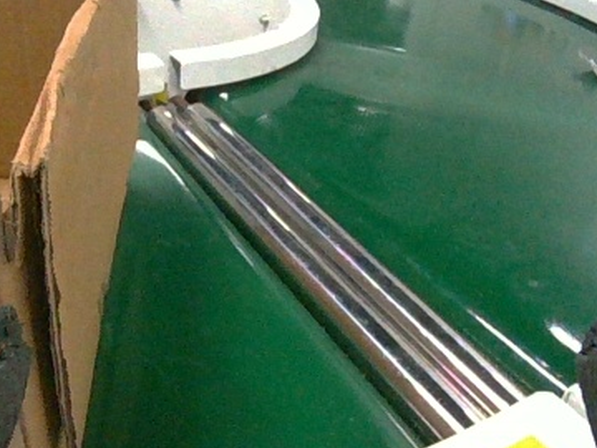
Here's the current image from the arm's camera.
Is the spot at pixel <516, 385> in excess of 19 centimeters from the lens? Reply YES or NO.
YES.
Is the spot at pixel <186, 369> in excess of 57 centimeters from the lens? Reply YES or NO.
NO.
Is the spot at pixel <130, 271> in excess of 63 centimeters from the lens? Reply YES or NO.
NO.
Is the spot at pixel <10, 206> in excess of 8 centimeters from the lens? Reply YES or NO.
YES.
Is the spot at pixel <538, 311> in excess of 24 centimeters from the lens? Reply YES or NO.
YES.
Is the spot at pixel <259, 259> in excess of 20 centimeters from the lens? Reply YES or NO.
YES.
